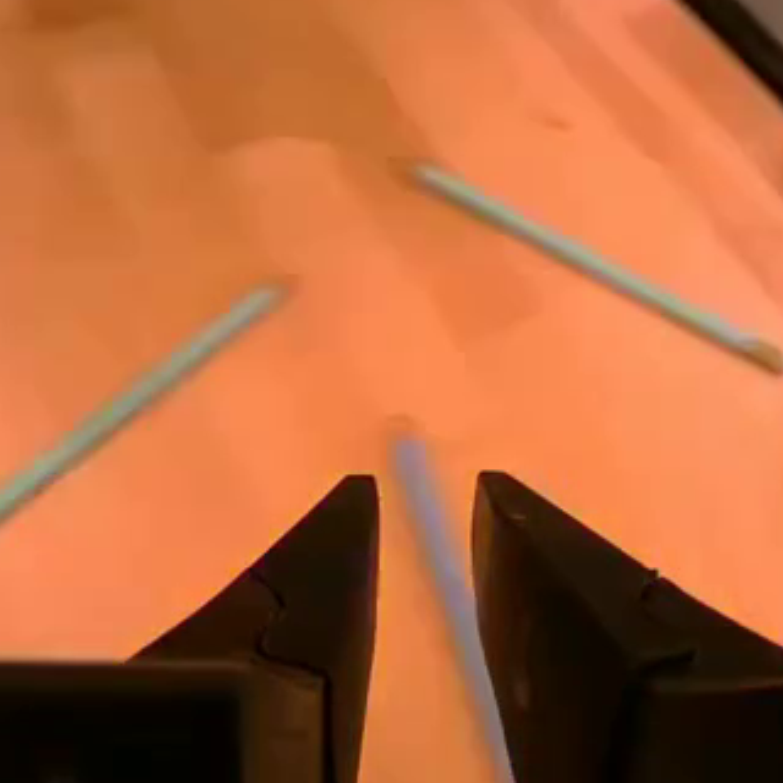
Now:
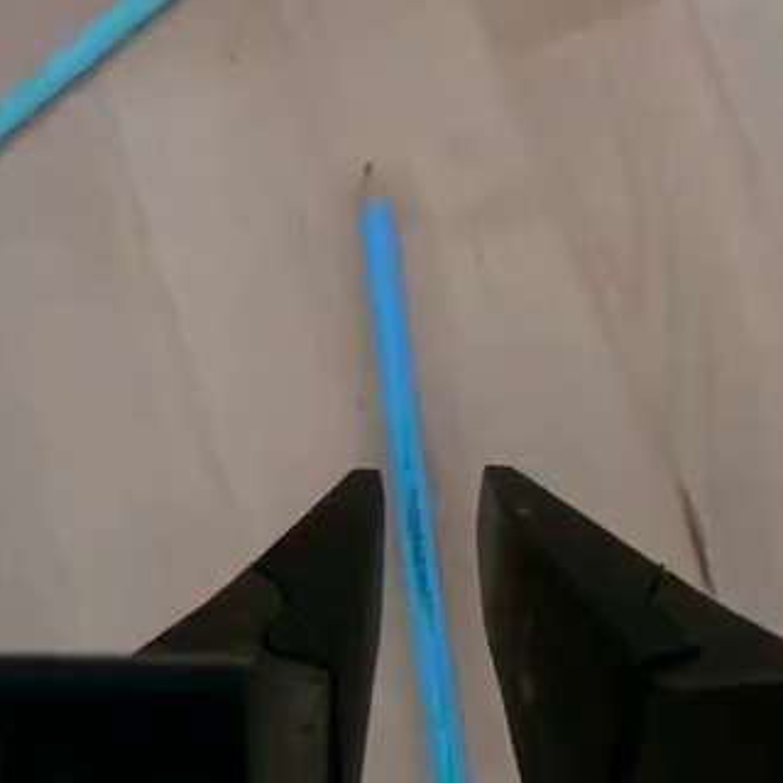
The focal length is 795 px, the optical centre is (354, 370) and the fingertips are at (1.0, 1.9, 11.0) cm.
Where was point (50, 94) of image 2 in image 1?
[166, 383]
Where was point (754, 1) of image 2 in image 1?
[590, 314]
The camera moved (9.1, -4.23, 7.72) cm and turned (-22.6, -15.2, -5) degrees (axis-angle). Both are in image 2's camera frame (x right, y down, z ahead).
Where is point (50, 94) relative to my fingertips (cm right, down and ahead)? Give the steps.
Match in image 1: (166, 383)
Lens distortion: small
With the camera's turn undone = (166, 383) rotated by (22.6, 15.2, 5) degrees = (391, 49)
Disparity in x = 391 - 50 = 341 px
Pixels from centre = 391 - 354 = 37 px
Depth = (focal length * move right - pixels from centre * move ahead) / disparity = (795 * 9.1 - 37 * 7.72) / 341 = (7234.5 - 285.64) / 341 = 6948.86 / 341 = 20.4 cm
Right of the camera = (x - centre x) * depth / focal length = (50 - 354) * 20.4 / 795 = -7.8 cm
Down from the camera = (y - centre y) * depth / focal length = (94 - 370) * 20.4 / 795 = -7.1 cm
From the fingertips = (right, down, depth) - fingertips = (-7.8, -7.1, 20.4) - (1.0, 1.9, 11.0) = (-8.8, -9.0, 9.4) cm
Between the fingers? no
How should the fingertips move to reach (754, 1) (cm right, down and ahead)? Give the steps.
Match in image 1: (590, 314)
Lens distortion: small
With the camera's turn undone = (590, 314) rotated by (22.6, 15.2, 5) degrees = (917, -25)
Disparity in x = 917 - 754 = 163 px
Pixels from centre = 917 - 354 = 563 px
Depth = (focal length * move right - pixels from centre * move ahead) / disparity = (795 * 9.1 - 563 * 7.72) / 163 = (7234.5 - 4346.36) / 163 = 2888.14 / 163 = 17.7 cm
Right of the camera = (x - centre x) * depth / focal length = (754 - 354) * 17.7 / 795 = 8.9 cm
Down from the camera = (y - centre y) * depth / focal length = (1 - 370) * 17.7 / 795 = -8.2 cm
From the fingertips = (right, down, depth) - fingertips = (8.9, -8.2, 17.7) - (1.0, 1.9, 11.0) = (7.9, -10.1, 6.7) cm
Between the fingers? no
